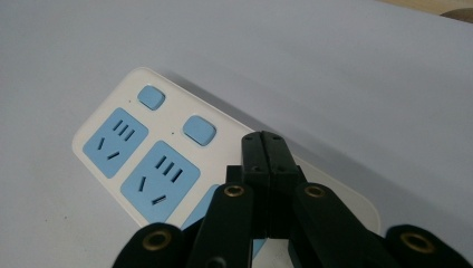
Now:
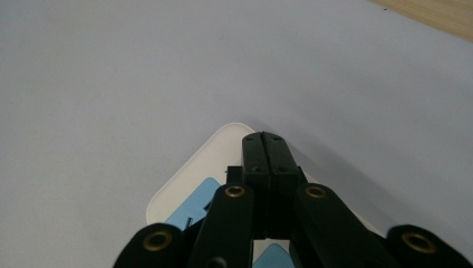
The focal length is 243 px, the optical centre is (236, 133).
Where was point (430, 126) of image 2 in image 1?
[296, 52]
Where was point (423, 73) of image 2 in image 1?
[294, 15]
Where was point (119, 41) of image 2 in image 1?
[67, 35]
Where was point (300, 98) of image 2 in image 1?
[204, 51]
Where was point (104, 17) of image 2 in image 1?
[55, 18]
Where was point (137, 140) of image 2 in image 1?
[80, 106]
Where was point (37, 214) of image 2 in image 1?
out of view
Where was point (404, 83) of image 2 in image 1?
[280, 25]
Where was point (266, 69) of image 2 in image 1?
[179, 34]
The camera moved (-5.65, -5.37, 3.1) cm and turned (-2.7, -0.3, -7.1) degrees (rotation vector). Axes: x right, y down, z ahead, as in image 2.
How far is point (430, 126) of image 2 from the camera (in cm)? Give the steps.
Same point in image 1: (296, 52)
Lens distortion: small
Corrected for the turn = (296, 52) rotated by (2.7, 0.3, 7.1) degrees = (309, 47)
Disparity in x = 309 - 430 = -121 px
Pixels from centre = 309 - 236 = 73 px
Depth = (focal length * move right - pixels from centre * move ahead) / disparity = (243 * (-5.65) - 73 * 3.1) / (-121) = (-1372.95 - 226.3) / (-121) = -1599.25 / (-121) = 13.2 cm
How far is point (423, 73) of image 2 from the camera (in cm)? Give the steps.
Same point in image 1: (294, 15)
Lens distortion: small
Corrected for the turn = (294, 15) rotated by (2.7, 0.3, 7.1) degrees = (312, 9)
Disparity in x = 312 - 423 = -111 px
Pixels from centre = 312 - 236 = 76 px
Depth = (focal length * move right - pixels from centre * move ahead) / disparity = (243 * (-5.65) - 76 * 3.1) / (-111) = (-1372.95 - 235.6) / (-111) = -1608.55 / (-111) = 14.5 cm
